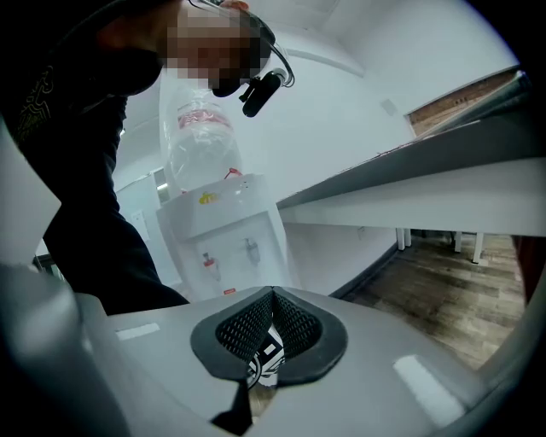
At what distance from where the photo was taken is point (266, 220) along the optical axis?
0.317 m

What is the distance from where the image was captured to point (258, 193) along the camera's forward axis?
30.5cm

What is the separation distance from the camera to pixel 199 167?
309 millimetres

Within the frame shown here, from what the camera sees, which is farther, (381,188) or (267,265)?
(267,265)

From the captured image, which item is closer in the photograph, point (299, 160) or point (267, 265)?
point (267, 265)

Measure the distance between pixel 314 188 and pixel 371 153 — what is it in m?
1.101

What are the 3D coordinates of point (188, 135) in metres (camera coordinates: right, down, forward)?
(-0.239, -0.235, 0.284)

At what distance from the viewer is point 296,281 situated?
1.112ft

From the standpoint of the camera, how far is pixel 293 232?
2.193ft

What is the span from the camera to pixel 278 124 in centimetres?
63.3

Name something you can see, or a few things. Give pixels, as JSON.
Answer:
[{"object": "clear bottle", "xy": [200, 144]}]

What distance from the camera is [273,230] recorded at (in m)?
0.322

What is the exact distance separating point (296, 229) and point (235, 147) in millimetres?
479

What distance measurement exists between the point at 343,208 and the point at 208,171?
0.339 metres

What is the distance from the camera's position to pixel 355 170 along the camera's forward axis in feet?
0.365

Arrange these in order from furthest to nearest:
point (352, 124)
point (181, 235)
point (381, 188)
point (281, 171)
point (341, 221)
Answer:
1. point (352, 124)
2. point (281, 171)
3. point (181, 235)
4. point (341, 221)
5. point (381, 188)

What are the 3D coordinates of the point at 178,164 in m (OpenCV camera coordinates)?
(-0.271, -0.157, 0.304)

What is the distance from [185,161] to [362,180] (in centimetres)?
39.8
